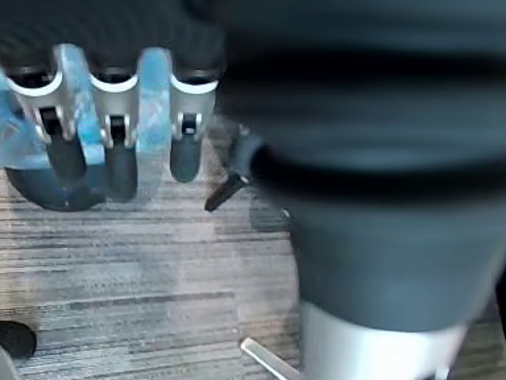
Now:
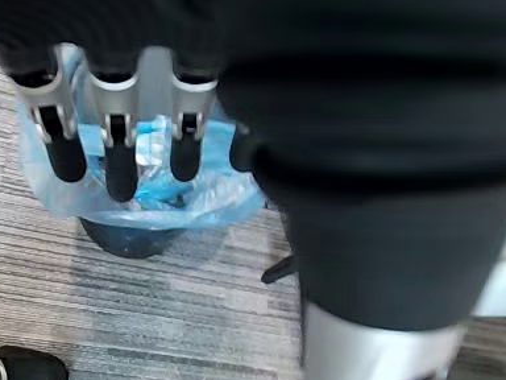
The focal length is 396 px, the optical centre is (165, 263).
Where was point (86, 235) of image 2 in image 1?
[20, 196]
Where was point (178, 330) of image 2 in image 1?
[135, 272]
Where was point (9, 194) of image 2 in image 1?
out of view
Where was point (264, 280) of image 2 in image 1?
[207, 208]
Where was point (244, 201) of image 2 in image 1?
[166, 123]
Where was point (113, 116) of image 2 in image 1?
on the gripper
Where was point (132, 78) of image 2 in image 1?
on the gripper
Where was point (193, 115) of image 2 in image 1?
on the gripper
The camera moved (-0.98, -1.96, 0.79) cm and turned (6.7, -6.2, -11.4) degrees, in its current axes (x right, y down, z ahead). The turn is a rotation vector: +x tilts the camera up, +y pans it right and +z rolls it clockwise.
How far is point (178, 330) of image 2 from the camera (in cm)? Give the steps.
Same point in image 1: (135, 272)
Lens distortion: small
With the camera's turn undone = (135, 272) rotated by (-6.7, 6.2, 11.4) degrees = (172, 316)
Shift in y = 316 − 330 = -14 px
Pixels from centre = 316 − 263 = 53 px
Depth = (focal length × move down − pixels from centre × move ahead) ÷ shift = (396 × (-1.96) − 53 × 0.79) ÷ (-14) = (-776.16 − 41.87) ÷ (-14) = -818.03 ÷ (-14) = 58.4 cm
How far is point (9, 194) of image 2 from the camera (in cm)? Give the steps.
Same point in image 1: out of view, so can't triangulate
Depth ≈ 57.0 cm
